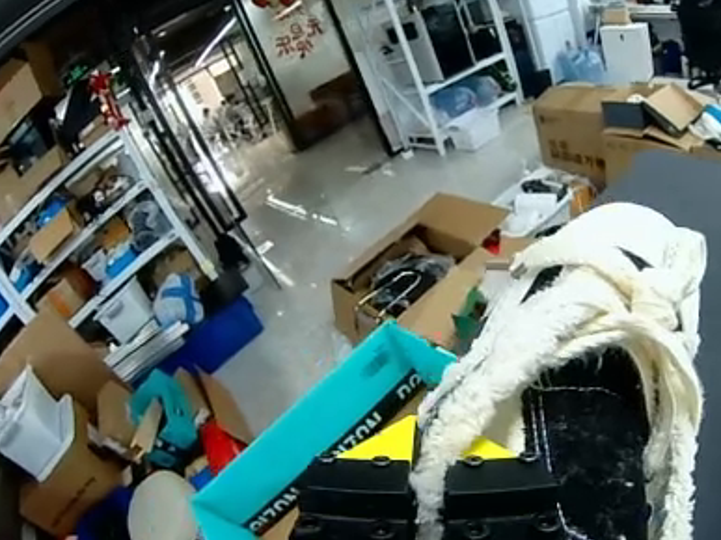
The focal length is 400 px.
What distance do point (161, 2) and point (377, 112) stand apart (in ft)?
7.096

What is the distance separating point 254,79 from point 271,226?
1307 millimetres

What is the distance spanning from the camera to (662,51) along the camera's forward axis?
2.809m

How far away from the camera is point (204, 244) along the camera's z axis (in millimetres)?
2797

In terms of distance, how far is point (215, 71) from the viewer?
3113mm

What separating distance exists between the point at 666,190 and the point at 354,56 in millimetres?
3032

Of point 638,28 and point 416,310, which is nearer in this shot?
point 416,310

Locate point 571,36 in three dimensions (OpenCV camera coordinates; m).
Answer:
(2.297, -2.767, 3.492)

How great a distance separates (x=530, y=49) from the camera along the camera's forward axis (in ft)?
11.034

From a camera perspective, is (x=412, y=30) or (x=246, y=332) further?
(x=412, y=30)

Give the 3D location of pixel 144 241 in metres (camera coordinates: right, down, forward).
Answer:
(-1.337, -0.177, 2.155)

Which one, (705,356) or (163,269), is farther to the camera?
(163,269)

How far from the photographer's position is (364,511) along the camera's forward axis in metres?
0.079

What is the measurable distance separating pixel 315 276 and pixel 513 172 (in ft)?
4.869

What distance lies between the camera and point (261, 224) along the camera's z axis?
3.627m

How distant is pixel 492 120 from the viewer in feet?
9.927

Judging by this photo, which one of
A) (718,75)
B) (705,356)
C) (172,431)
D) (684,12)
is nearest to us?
(705,356)

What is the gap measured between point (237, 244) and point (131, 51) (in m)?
1.632

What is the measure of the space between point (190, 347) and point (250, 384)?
424 millimetres

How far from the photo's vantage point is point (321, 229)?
2.963 meters

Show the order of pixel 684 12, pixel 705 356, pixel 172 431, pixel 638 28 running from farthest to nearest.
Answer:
1. pixel 638 28
2. pixel 684 12
3. pixel 172 431
4. pixel 705 356

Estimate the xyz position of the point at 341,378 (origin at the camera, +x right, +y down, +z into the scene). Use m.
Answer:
(-0.025, 0.130, 0.461)

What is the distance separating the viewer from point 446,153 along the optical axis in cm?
313.3
